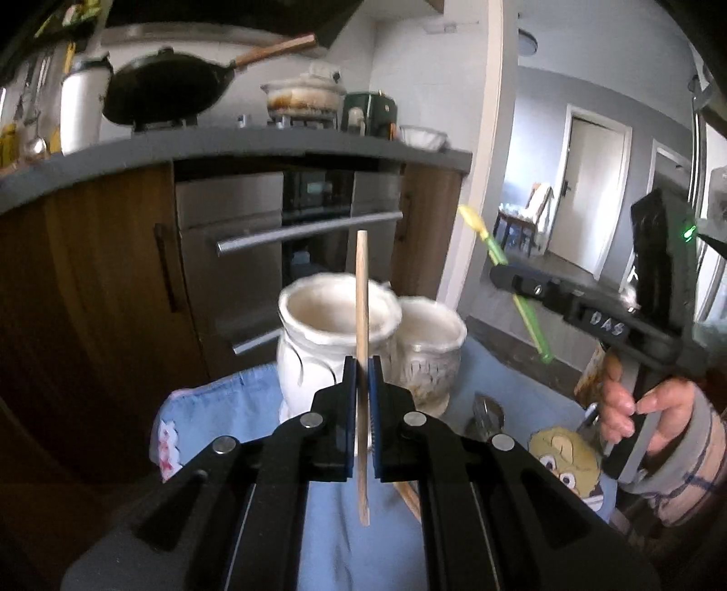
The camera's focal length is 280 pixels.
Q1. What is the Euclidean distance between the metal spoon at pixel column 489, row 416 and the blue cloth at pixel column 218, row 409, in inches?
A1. The distance is about 11.8in.

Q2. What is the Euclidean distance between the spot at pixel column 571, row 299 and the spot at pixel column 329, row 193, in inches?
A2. The distance is about 20.8in.

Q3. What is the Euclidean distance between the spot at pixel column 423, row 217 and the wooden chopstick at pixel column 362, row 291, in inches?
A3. The distance is about 33.7in.

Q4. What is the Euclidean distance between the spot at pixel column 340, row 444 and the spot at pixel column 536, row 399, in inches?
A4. The distance is about 14.2in.

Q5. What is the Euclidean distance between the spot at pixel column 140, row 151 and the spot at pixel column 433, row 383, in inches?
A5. The distance is about 17.2in.

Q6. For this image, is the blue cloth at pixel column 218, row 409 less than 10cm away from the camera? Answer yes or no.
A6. No

